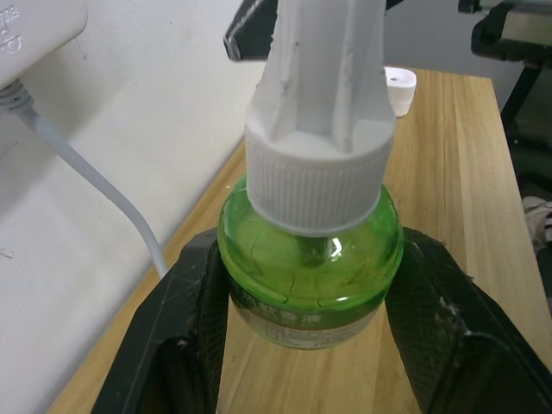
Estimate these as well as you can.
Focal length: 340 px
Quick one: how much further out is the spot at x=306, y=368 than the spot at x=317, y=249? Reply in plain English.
Around 0.176m deeper.
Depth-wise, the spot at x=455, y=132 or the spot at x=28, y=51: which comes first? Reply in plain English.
The spot at x=28, y=51, I think.
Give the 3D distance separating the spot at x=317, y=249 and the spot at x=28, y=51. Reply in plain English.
Straight line: 0.134m.
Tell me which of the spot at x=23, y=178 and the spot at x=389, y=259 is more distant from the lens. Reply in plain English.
The spot at x=23, y=178 is more distant.
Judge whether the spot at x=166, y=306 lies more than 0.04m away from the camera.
yes
